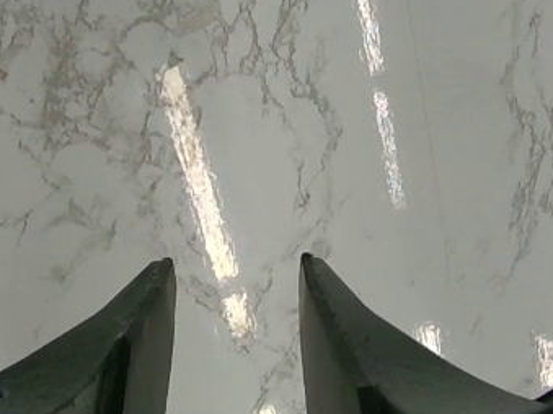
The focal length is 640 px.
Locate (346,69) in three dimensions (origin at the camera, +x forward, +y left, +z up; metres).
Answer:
(0.323, -0.035, 0.070)

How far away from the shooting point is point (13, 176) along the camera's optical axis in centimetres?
26.5

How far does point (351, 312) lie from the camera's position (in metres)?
0.111

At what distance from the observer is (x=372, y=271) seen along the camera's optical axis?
360mm

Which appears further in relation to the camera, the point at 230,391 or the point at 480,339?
the point at 480,339

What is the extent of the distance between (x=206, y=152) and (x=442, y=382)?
231mm

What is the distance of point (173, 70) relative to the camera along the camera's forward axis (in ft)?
0.933

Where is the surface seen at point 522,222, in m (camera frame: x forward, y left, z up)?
(0.403, -0.152, -0.009)

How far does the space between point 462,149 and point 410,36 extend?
0.074 m

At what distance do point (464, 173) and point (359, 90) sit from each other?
0.088 metres

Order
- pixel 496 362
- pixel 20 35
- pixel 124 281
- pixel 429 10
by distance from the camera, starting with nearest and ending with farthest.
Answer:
pixel 20 35, pixel 124 281, pixel 429 10, pixel 496 362

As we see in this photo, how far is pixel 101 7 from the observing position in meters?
0.265

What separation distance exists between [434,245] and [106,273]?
7.42 inches

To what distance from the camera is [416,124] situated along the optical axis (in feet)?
1.149

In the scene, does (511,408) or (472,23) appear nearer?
(511,408)

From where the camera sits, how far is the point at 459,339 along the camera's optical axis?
402mm

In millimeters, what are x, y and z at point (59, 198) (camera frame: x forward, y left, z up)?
(275, 95, 4)

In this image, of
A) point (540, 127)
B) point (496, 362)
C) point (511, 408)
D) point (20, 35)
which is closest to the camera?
point (511, 408)

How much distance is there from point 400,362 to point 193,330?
242 mm

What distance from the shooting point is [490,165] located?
1.249 ft

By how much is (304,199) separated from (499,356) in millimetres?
188

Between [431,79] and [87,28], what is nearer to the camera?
[87,28]

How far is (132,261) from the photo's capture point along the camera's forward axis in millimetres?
297
